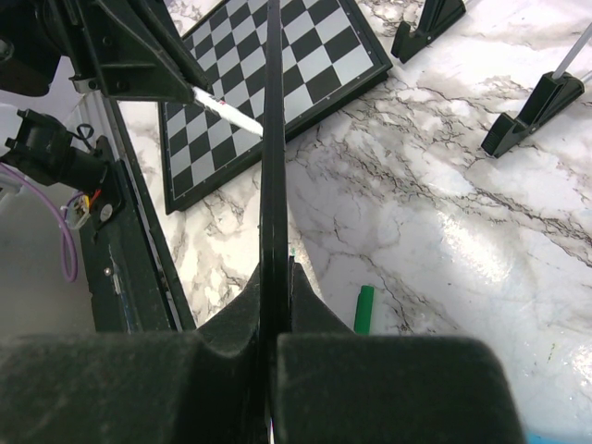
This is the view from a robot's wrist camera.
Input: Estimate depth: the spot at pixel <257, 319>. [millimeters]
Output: I'd estimate 88 mm.
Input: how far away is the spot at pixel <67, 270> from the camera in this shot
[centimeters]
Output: 58.7 cm.
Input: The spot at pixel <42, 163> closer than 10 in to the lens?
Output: No
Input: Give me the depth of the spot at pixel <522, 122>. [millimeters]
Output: Somewhere near 262 mm.
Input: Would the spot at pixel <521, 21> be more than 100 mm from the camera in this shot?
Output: Yes
